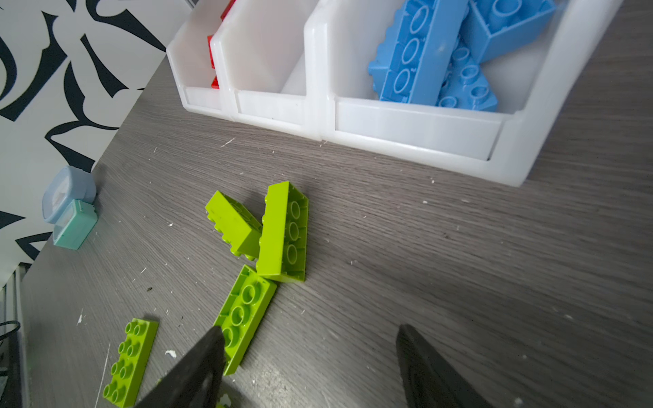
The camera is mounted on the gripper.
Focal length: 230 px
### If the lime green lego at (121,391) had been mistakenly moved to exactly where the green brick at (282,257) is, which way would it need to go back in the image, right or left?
Left.

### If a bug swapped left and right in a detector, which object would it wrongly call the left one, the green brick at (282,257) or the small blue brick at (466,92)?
The small blue brick.

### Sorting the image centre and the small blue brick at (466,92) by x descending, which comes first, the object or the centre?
The object.

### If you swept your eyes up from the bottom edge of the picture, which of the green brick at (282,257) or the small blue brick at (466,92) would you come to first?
The green brick.

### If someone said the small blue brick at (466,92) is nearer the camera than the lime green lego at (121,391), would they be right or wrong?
Right.

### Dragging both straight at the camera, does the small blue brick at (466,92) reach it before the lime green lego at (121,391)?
Yes.

